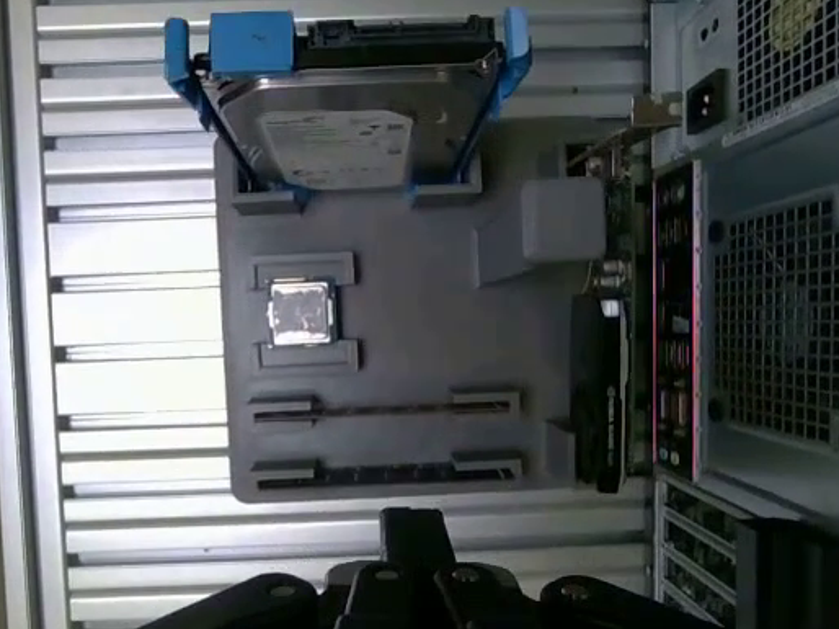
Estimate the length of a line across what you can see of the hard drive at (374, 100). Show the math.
Actual size ≈ 11.2 cm
Endpoints: (190, 102), (503, 100)
Size in pixels = √((503 − 190)² + (102 − 100)²) = 313 px
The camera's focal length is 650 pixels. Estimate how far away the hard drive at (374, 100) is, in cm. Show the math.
Depth = focal length × actual size / size in pixels = 650 × 11.2 / 313 = 23.3 cm
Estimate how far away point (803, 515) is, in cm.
23.8
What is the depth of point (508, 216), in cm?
24.5
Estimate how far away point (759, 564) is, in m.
0.235
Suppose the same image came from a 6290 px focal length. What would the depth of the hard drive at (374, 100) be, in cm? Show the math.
Depth = focal length × actual size / size in pixels = 6290 × 11.2 / 313 = 225.1 cm
